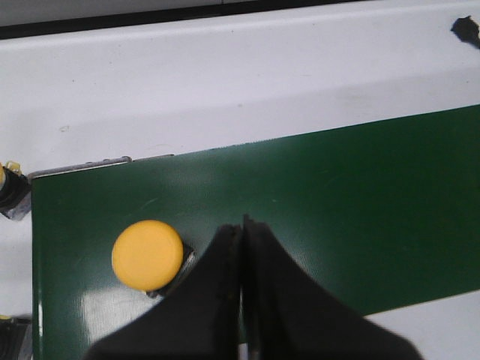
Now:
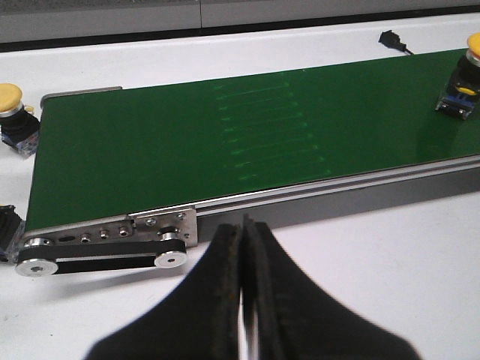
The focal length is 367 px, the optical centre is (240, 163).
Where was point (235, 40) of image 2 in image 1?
[266, 25]
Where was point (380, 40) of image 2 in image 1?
[453, 29]
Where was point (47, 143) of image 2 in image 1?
[45, 255]
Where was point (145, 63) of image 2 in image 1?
[152, 65]
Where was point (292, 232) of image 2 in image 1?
hidden
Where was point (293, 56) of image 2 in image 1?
[340, 54]
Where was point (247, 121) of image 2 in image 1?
[291, 215]
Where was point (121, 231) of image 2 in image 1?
out of view
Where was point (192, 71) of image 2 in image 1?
[212, 80]
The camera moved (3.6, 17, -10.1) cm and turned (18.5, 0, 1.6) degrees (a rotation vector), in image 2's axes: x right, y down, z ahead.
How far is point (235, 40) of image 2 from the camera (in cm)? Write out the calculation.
Match in image 1: (266, 25)
Lens distortion: small
With the camera's turn undone = (266, 25) rotated by (-18.5, 0, -1.6) degrees = (262, 149)
Disparity in y = 149 - 40 = 109 px
Pixels from centre = 149 - 163 = -14 px
Depth = (focal length · move down - pixels from centre · move ahead) / disparity = (367 · 17 - (-14) · (-10.1)) / 109 = (6239 - 141.4) / 109 = 6097.6 / 109 = 55.9 cm
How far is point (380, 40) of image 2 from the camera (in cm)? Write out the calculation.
Match in image 1: (453, 29)
Lens distortion: small
With the camera's turn undone = (453, 29) rotated by (-18.5, 0, -1.6) degrees = (438, 148)
Disparity in y = 148 - 40 = 108 px
Pixels from centre = 148 - 163 = -15 px
Depth = (focal length · move down - pixels from centre · move ahead) / disparity = (367 · 17 - (-15) · (-10.1)) / 108 = (6239 - 151.5) / 108 = 6087.5 / 108 = 56.4 cm
